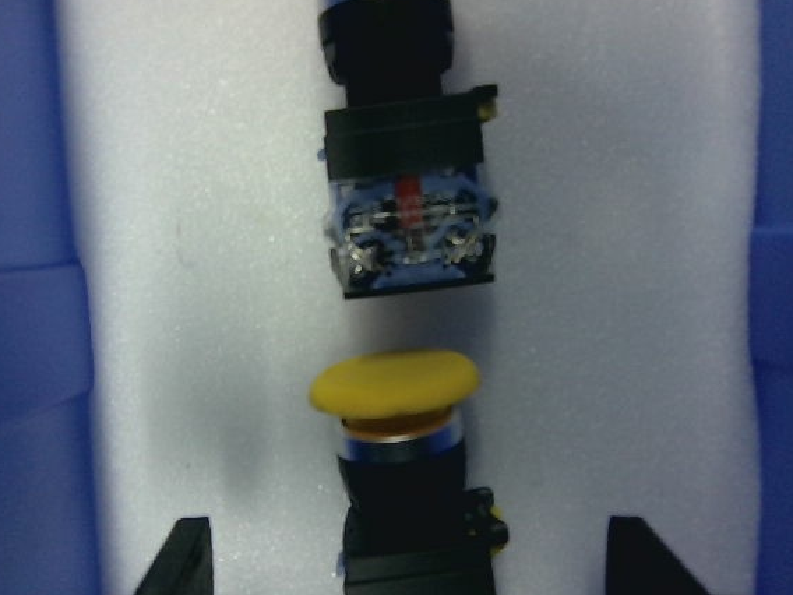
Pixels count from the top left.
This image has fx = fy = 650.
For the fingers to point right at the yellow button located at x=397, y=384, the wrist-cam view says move up.
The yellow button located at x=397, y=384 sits 14 centimetres from the camera.
